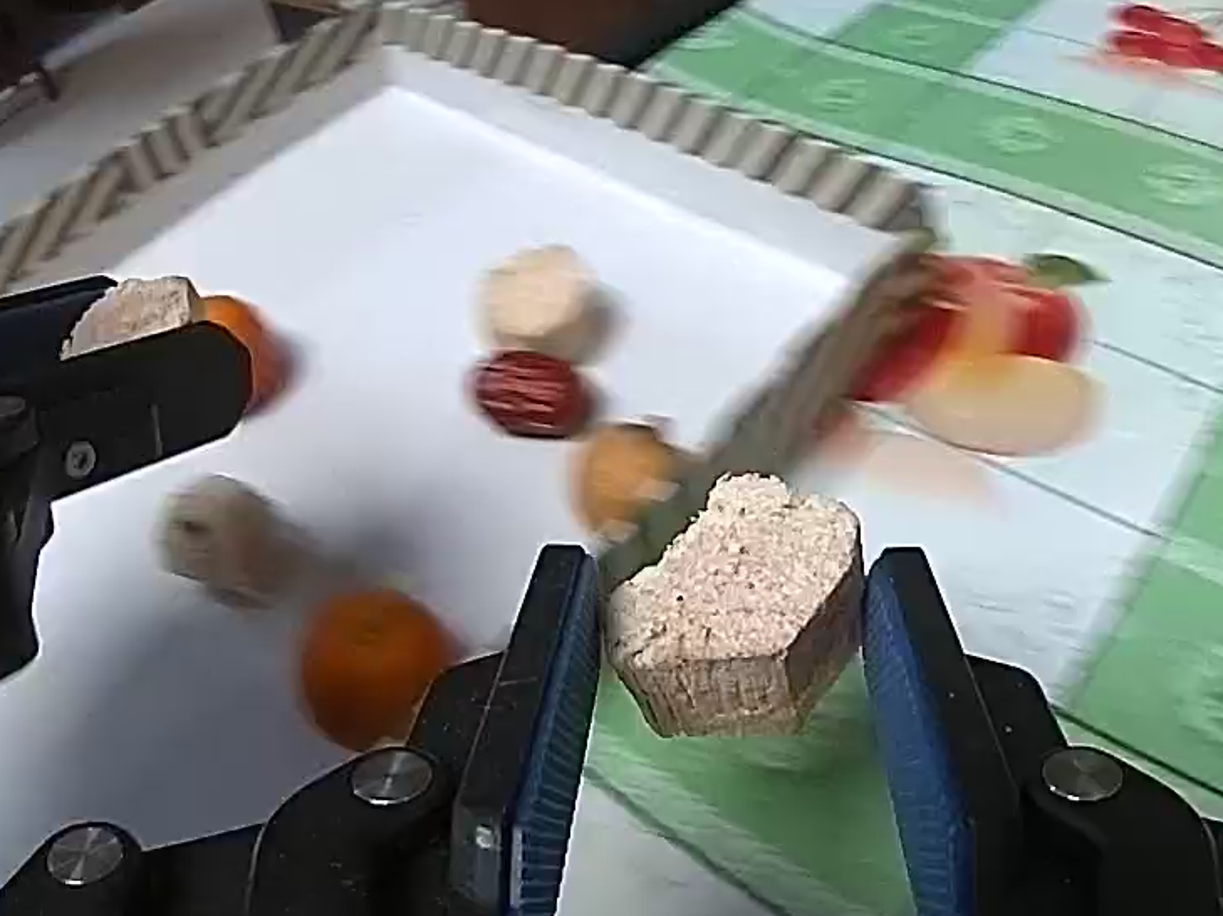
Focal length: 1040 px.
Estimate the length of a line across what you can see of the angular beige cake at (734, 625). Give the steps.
Physical size ≈ 3.1 cm
Opposite edges: (734, 477), (734, 737)
Apparent size = 737 − 477 = 260 px
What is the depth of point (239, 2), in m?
2.832
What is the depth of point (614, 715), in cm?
18.6
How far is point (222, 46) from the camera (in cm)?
256.1
